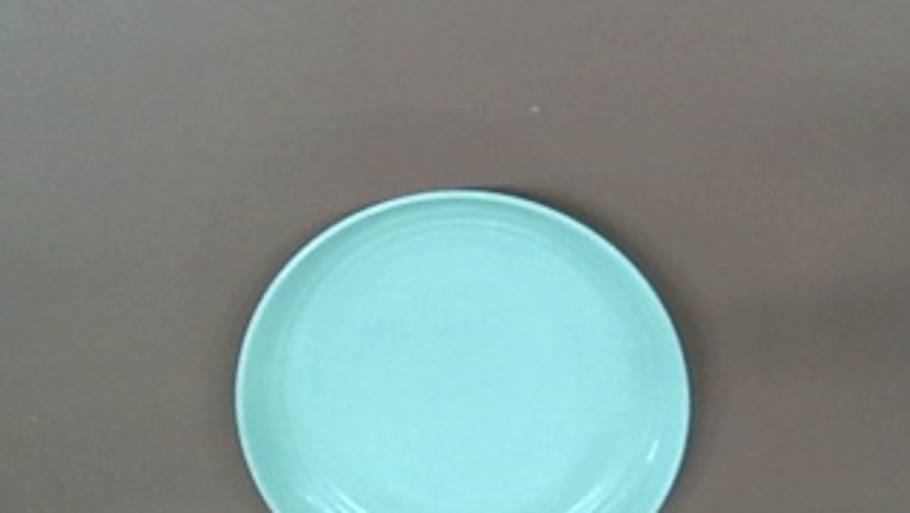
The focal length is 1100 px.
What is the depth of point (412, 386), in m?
0.501
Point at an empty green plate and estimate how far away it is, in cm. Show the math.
Pixel: (466, 401)
Endpoints: (236, 401), (690, 401)
Span in the image = 690 − 236 = 454 px
Physical span ≈ 19.8 cm
Depth = focal length × physical span ÷ span in the image = 1100 × 19.8 ÷ 454 = 48.0 cm
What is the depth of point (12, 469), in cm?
51.8
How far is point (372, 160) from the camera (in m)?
0.479
